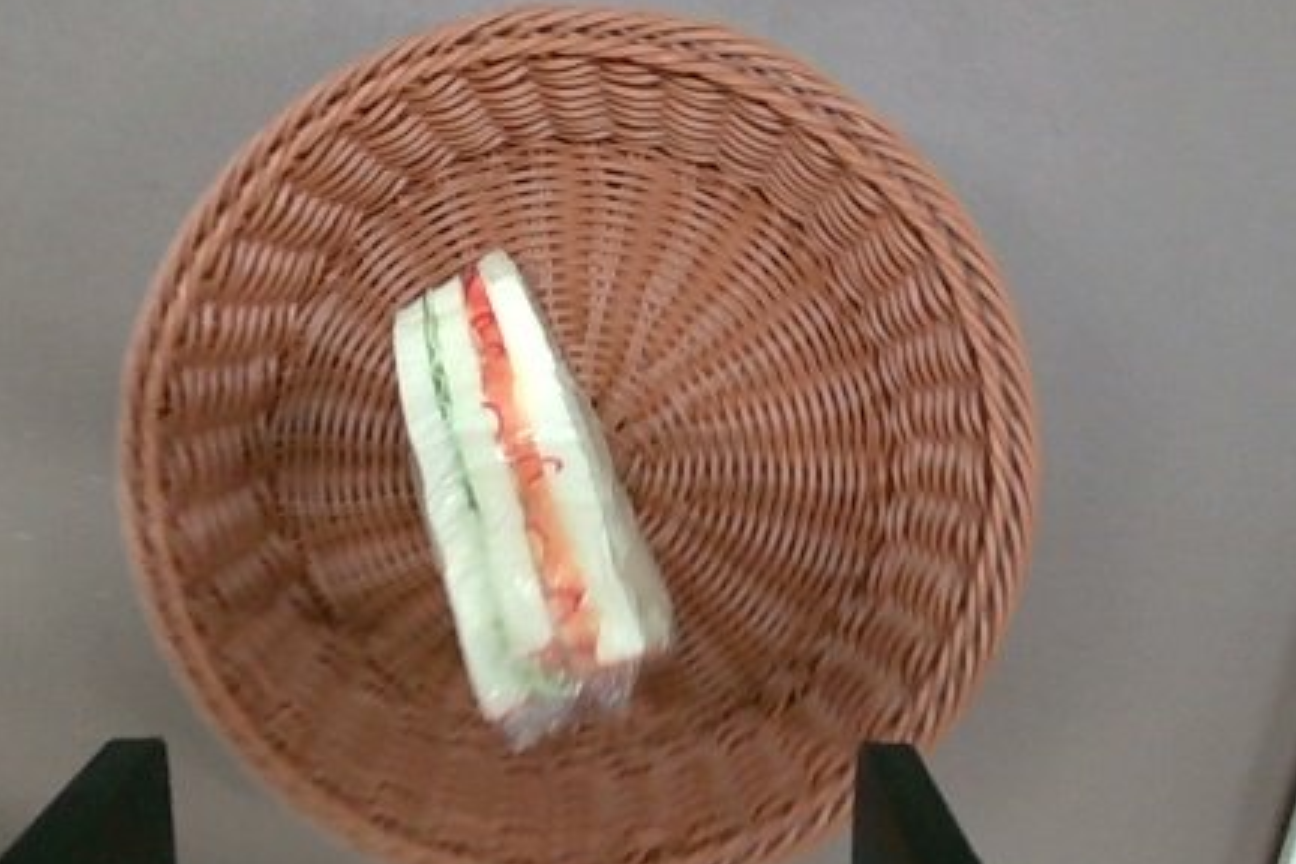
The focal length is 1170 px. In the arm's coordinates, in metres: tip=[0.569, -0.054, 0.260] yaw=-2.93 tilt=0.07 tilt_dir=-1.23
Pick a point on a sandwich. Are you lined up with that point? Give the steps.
Sandwich: at (517, 502)
Spot straight below the gripper: (566, 526)
Offset right in the image ≈ -0.014 m
Offset up in the image ≈ 0.005 m
Image right, in the arm's axes = (cos(yaw), sin(yaw)) = (cos(-2.93), sin(-2.93)) = (-0.978, -0.210)
Image up, in the arm's axes = (-sin(yaw), cos(yaw)) = (0.210, -0.978)
Move = offset right × image right + offset up × image up = -0.014 × (-0.978, -0.210) + 0.005 × (0.210, -0.978) = (0.015, -0.002) m
Target = tip + move = (0.569, -0.054) + (0.015, -0.002) = (0.584, -0.056) m
Distance to move = √(0.015² + (-0.002)²) = 0.015 m
Lined up (within 0.02 m)? 0.015 < 0.02, so yes
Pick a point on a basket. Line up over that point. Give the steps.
Basket: at (841, 343)
Spot straight below the gripper: (566, 526)
Offset right in the image ≈ 0.092 m
Offset up in the image ≈ 0.044 m
Image right, in the arm's axes = (cos(yaw), sin(yaw)) = (cos(-2.93), sin(-2.93)) = (-0.978, -0.210)
Image up, in the arm's axes = (-sin(yaw), cos(yaw)) = (0.210, -0.978)
Move = offset right × image right + offset up × image up = 0.092 × (-0.978, -0.210) + 0.044 × (0.210, -0.978) = (-0.081, -0.062) m
Target = tip + move = (0.569, -0.054) + (-0.081, -0.062) = (0.488, -0.116) m
Distance to move = √((-0.081)² + (-0.062)²) = 0.102 m
Lined up before the move (within 0.02 m)? 0.102 ≥ 0.02, so no
